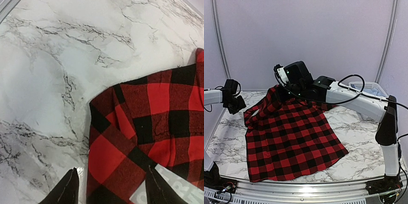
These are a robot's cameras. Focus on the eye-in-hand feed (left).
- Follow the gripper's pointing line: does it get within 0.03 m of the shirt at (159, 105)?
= no
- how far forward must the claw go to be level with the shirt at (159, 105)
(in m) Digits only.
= 0.110
